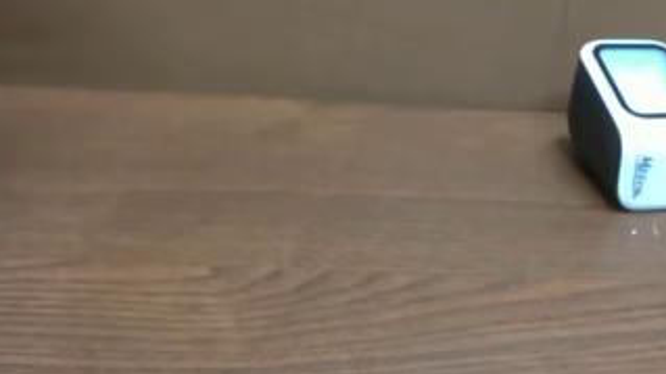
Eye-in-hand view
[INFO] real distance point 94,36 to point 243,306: 37.2 cm
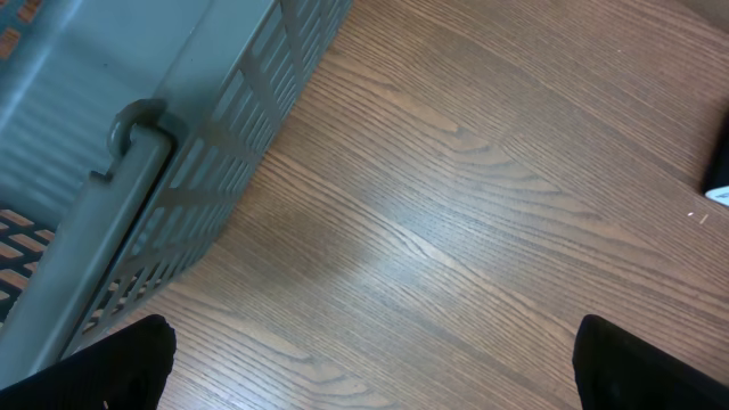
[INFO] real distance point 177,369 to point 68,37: 33.5 cm
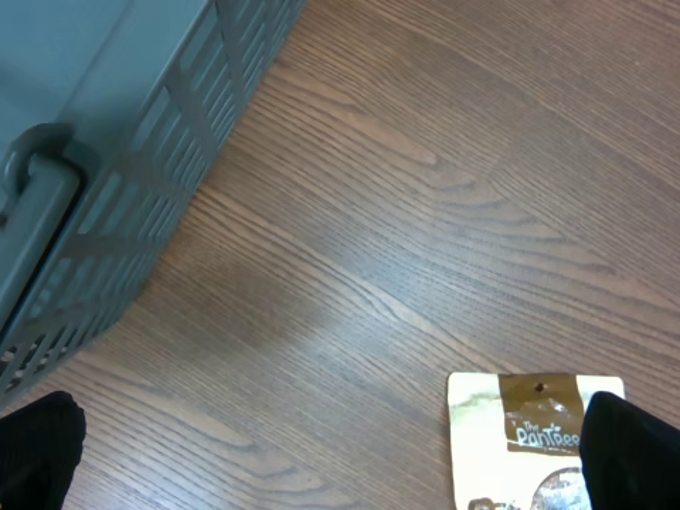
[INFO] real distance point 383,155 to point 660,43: 27.5 cm
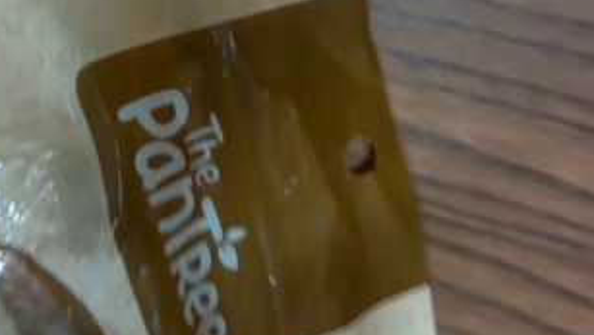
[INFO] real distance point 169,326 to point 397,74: 7.5 cm
